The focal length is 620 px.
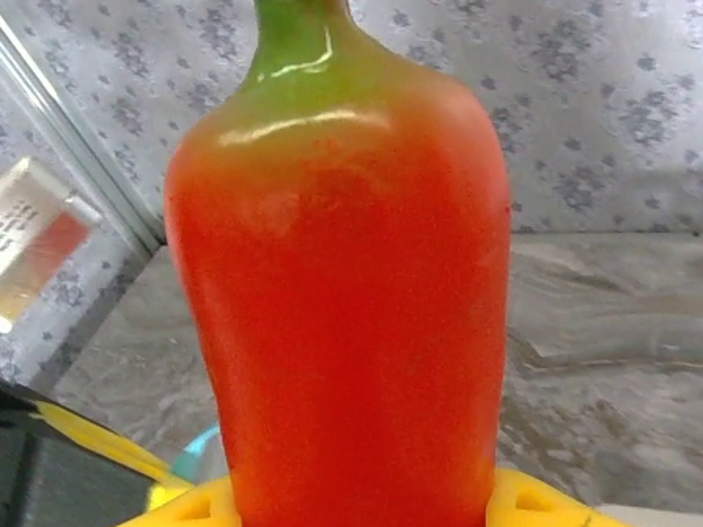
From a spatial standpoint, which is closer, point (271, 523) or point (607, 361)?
point (271, 523)

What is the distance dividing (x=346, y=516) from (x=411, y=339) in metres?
0.023

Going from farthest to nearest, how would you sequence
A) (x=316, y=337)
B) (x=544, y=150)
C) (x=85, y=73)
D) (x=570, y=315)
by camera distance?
1. (x=85, y=73)
2. (x=544, y=150)
3. (x=570, y=315)
4. (x=316, y=337)

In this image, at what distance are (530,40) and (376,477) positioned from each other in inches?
17.92

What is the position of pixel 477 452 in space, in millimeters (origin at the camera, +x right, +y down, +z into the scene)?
(16, 23, 75)

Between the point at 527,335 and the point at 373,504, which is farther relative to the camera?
the point at 527,335

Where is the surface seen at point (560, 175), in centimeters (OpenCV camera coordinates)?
(18.2, -7.6, 53.4)

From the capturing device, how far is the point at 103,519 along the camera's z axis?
161mm

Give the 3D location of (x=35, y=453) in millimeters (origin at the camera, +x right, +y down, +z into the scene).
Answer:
(-79, 48, 152)

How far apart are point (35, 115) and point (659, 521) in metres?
0.703

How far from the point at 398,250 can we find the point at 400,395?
0.054 ft

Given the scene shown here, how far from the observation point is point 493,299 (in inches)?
2.76

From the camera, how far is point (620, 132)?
48.5 cm

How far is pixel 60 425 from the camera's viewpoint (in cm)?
17.4

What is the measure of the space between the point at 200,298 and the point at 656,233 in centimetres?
54.0

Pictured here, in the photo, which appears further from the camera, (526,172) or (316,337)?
(526,172)

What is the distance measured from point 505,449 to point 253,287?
397mm

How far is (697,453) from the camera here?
1.226ft

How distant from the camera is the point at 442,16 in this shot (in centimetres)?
47.3

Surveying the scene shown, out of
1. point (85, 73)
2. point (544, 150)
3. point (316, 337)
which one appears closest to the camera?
point (316, 337)

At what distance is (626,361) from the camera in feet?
1.432

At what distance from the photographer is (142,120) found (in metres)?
0.682

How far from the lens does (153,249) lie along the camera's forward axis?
0.824m
